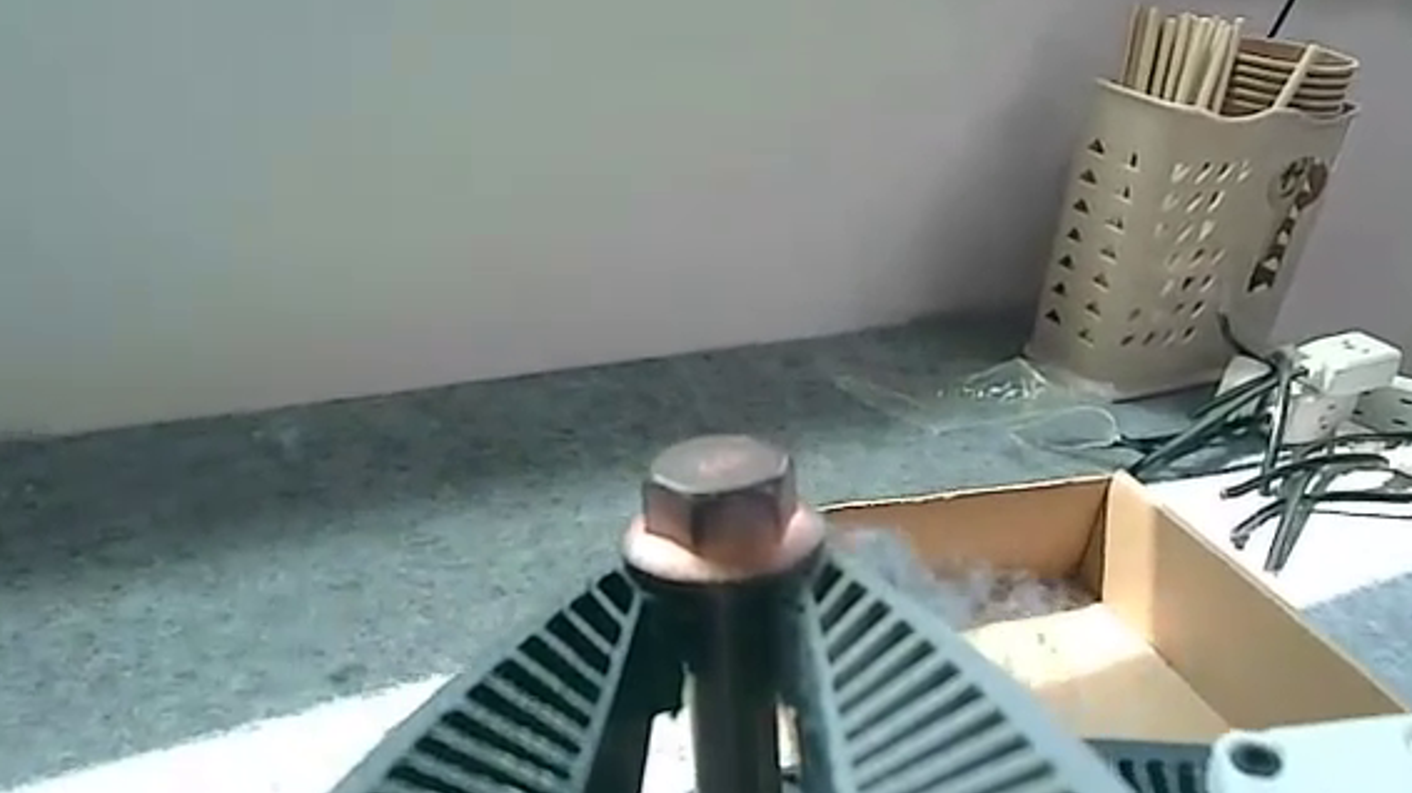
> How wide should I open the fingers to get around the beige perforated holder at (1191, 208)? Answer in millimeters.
Looks like 144 millimeters.
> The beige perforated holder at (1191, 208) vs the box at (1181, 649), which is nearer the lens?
The closer one is the box.
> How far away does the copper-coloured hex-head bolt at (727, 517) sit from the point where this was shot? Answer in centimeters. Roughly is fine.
That's 12 centimeters.
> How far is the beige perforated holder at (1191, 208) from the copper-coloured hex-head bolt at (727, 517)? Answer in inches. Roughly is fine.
Looks like 21 inches.
